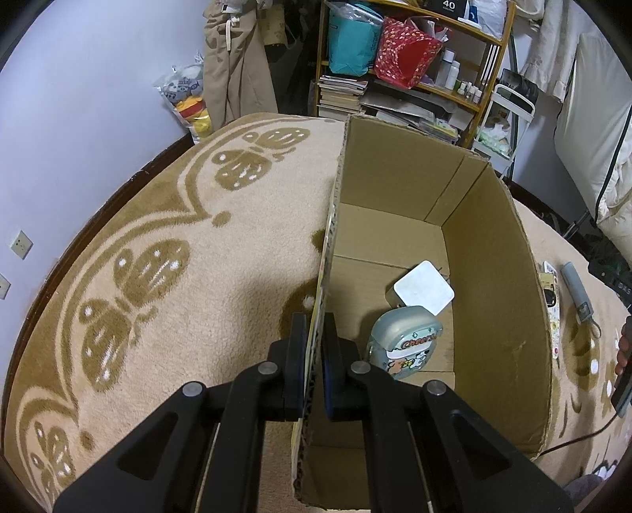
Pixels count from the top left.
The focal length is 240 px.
From this vantage point, how far off is the spot at pixel (236, 358), in centimeters? No need to be exact. That's 18 centimeters.
Guess how far the spot at pixel (413, 113) is from the lens. In centimeters, please. No need to be exact. Estimated at 81 centimeters.
Please report the distance between the lens and the spot at pixel (199, 132). In centimeters, please. No need to be exact. The depth is 89 centimeters.
I want to know how far the spot at pixel (139, 174) is from the camera. In centimeters, please. No need to be exact. Close to 85 centimeters.
Give the 3D distance separating the spot at pixel (413, 113) and the spot at pixel (426, 93). In centimeters, please. No need to be exact. Roughly 11 centimeters in a straight line.
Estimate the camera's range to the spot at pixel (426, 93). In centimeters, please. No need to be exact. Roughly 73 centimeters from the viewpoint.
am i right that the spot at pixel (229, 332) is further from camera than the spot at pixel (407, 329) Yes.
Estimate the distance that separates the spot at pixel (229, 332) and the spot at pixel (139, 174). In centimeters, please. No need to be exact. About 106 centimeters.
